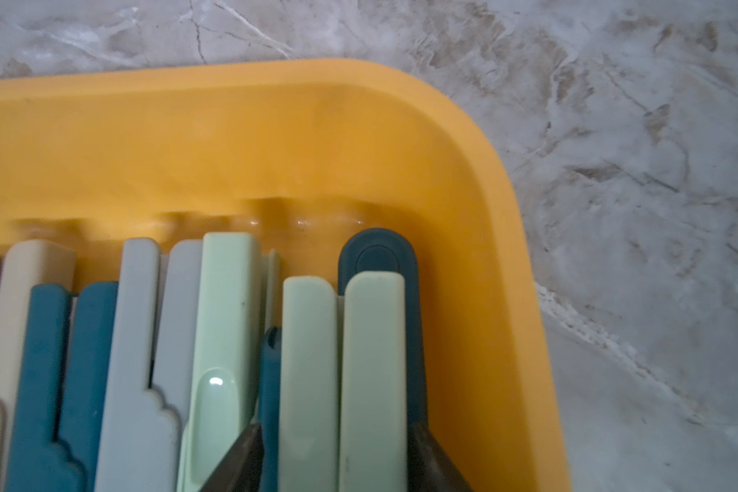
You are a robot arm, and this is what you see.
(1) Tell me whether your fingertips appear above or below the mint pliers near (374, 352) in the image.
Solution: below
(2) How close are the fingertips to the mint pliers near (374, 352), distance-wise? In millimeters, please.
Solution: 33
